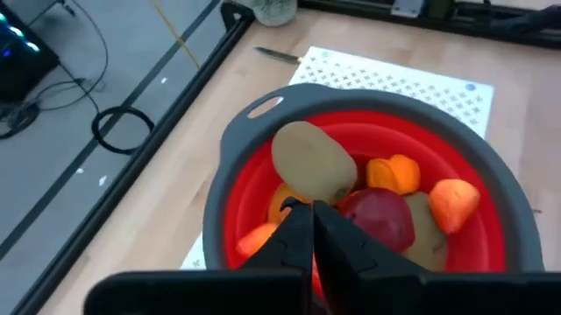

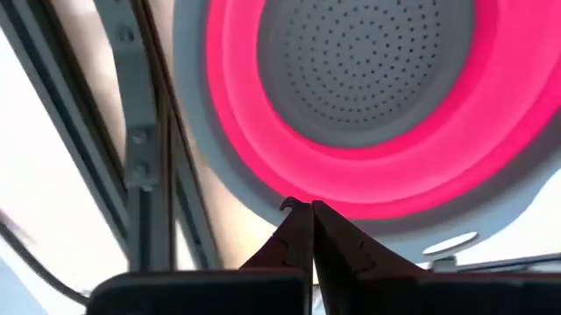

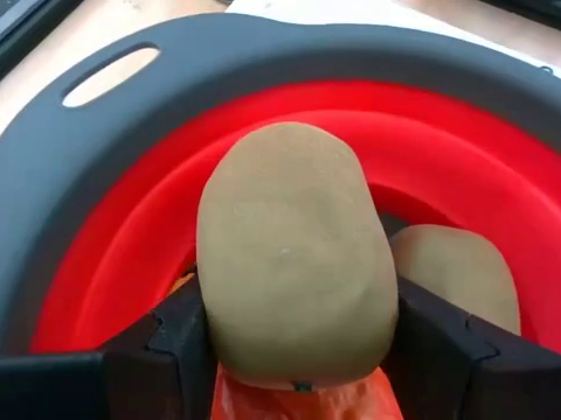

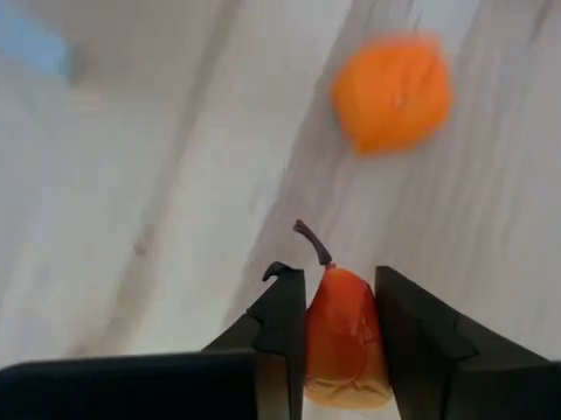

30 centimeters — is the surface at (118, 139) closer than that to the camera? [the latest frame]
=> yes
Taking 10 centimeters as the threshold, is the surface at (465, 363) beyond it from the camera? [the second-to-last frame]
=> no
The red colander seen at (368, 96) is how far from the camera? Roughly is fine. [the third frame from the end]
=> Close to 21 centimeters.
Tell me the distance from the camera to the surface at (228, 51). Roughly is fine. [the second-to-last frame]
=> 12 centimeters, roughly.
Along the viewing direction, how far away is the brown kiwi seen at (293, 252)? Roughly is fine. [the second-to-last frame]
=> The depth is 8 centimeters.
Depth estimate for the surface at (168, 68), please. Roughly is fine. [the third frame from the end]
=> Around 19 centimeters.
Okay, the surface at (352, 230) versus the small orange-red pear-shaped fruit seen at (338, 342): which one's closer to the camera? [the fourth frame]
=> The small orange-red pear-shaped fruit seen at (338, 342).
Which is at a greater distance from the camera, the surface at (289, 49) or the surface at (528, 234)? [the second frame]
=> Farther: the surface at (528, 234)
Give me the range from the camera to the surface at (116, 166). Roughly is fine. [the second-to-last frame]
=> 11 centimeters or so.
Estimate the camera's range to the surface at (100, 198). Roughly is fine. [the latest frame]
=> Around 17 centimeters.
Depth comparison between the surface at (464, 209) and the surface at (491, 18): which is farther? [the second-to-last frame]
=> Farther: the surface at (491, 18)
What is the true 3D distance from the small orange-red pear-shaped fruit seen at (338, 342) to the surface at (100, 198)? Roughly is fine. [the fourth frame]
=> My estimate is 13 centimeters.
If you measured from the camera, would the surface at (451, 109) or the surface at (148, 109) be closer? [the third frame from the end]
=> The surface at (148, 109) sits closer.
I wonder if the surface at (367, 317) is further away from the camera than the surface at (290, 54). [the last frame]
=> no
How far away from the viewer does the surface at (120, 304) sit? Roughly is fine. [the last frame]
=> Roughly 17 centimeters.
